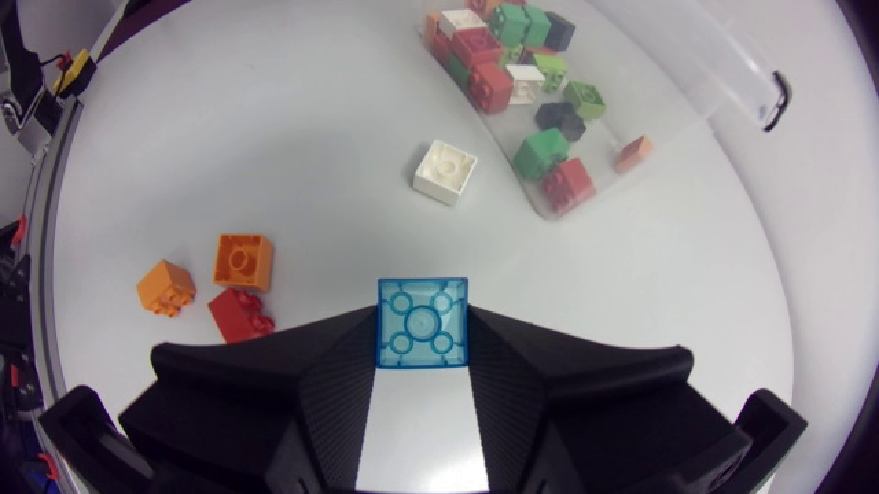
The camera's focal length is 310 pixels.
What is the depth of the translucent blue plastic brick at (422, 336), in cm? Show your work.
Actual span ≈ 3.1 cm
Edges: (422, 279), (422, 367)
Span in the image = 367 - 279 = 88 px
Distance from the camera = focal length × actual span / span in the image = 310 × 3.1 / 88 = 10.9 cm
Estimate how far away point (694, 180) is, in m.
0.262
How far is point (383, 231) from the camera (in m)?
0.200
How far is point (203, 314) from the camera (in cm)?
16.5
